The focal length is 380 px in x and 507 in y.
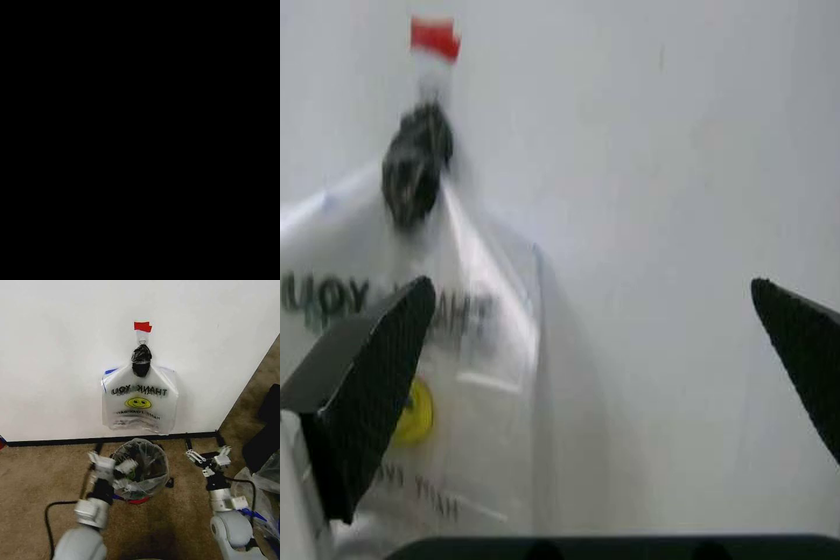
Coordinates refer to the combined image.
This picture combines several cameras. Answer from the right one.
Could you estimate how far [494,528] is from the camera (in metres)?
0.345

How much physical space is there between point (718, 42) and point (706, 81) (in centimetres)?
3.3

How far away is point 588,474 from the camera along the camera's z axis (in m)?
0.432

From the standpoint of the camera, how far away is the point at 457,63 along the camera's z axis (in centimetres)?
43.3

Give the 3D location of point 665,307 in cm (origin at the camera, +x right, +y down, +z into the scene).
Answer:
(11.6, 2.3, 42.4)

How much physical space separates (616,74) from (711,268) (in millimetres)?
192

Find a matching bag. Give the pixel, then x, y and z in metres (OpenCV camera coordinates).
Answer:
[483,414], at (-0.074, 0.097, 0.361)

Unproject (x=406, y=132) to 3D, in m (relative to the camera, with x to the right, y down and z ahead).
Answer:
(-0.171, -0.123, 0.418)

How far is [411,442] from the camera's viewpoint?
394 mm

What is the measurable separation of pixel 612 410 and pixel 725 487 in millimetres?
140

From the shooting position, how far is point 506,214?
1.421ft

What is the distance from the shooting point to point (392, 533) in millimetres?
395

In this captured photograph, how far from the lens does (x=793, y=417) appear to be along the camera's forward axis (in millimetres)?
417

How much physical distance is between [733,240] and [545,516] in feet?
1.026

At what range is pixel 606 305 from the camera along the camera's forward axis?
42.8cm
